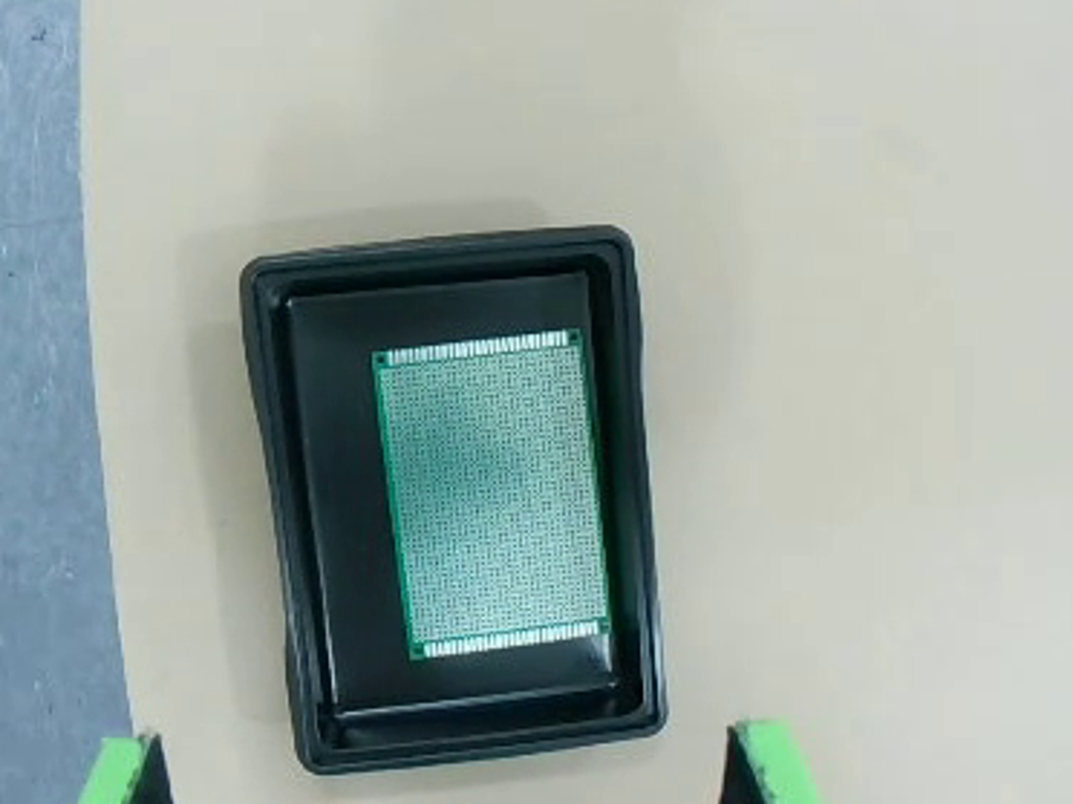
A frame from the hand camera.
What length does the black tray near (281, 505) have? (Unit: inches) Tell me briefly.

That's around 7.5 in.

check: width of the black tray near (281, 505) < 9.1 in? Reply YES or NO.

YES.

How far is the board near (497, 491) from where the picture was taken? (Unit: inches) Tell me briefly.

Depth: 15.5 in.

